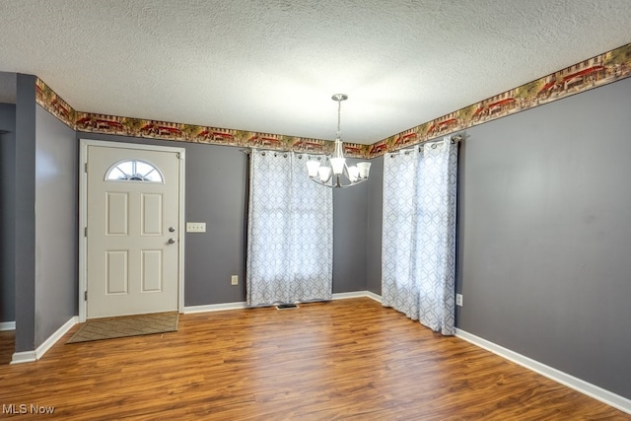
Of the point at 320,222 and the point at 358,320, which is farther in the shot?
the point at 320,222

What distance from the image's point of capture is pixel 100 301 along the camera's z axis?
11.8 feet

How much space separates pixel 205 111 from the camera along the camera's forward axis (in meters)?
3.39

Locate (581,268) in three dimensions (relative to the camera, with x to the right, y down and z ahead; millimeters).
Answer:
(2007, 439, 2248)

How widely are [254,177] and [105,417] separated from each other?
2889 millimetres

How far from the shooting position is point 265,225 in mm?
4191

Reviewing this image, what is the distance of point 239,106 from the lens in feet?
10.6

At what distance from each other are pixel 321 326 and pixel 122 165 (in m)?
3.12

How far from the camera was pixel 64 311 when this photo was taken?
322 cm

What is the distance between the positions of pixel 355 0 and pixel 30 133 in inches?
112

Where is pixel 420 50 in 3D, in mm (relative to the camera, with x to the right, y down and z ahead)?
(731, -1112, 2072)

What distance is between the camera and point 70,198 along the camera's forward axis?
3.37 metres

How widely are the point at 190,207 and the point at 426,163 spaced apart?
3056 mm

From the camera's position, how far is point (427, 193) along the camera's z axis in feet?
11.7

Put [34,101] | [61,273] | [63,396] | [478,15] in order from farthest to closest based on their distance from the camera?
[61,273] → [34,101] → [63,396] → [478,15]

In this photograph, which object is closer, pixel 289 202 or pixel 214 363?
pixel 214 363

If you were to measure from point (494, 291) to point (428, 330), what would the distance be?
0.89 m

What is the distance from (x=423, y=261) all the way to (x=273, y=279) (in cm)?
204

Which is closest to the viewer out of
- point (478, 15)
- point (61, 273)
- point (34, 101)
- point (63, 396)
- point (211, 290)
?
point (478, 15)

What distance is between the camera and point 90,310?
3.55 metres

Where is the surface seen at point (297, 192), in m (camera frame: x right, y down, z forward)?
(-0.27, -0.26, 4.36)

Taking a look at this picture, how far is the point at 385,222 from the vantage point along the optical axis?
14.1ft

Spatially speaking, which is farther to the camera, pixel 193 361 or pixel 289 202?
pixel 289 202
